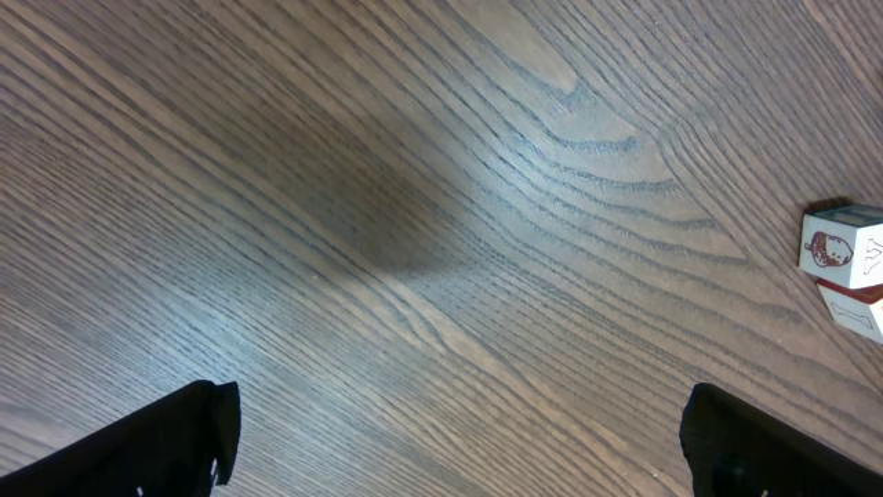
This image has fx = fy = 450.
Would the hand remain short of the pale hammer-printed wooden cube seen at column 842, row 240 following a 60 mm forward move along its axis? yes
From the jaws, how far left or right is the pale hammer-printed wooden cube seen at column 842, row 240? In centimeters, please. 18.9 cm to the right
